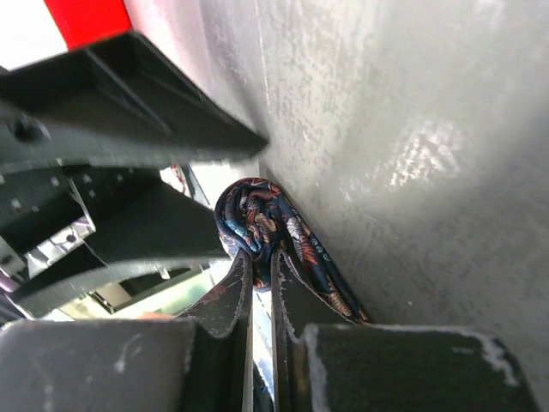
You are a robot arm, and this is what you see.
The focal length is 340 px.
Range to the spot at pixel (x=310, y=116)? I need it in cm. Number only. Answer: 9.5
Range to the spot at pixel (x=66, y=261)? I need it in cm. Number only. Answer: 16.9
Depth estimate for the spot at pixel (x=223, y=65), please. I need it in cm. Number only. Answer: 14.7
Along the viewing direction, how far away is the spot at pixel (x=413, y=214)? I need it in cm. Number only. Answer: 7.1
Tell me how far into the scene the spot at pixel (x=10, y=140) sits, measured from the camera. I need it in cm. Number only. Answer: 11.4
Find the depth of the spot at pixel (x=385, y=304). I need it in cm. Number only. Answer: 9.9
Give me the range from the camera to the spot at pixel (x=273, y=78). I need it in cm. Number only. Answer: 10.7
What distance separates the spot at pixel (x=413, y=214) from the spot at pixel (x=223, y=65)? I need it in cm. Number only. Answer: 11.3
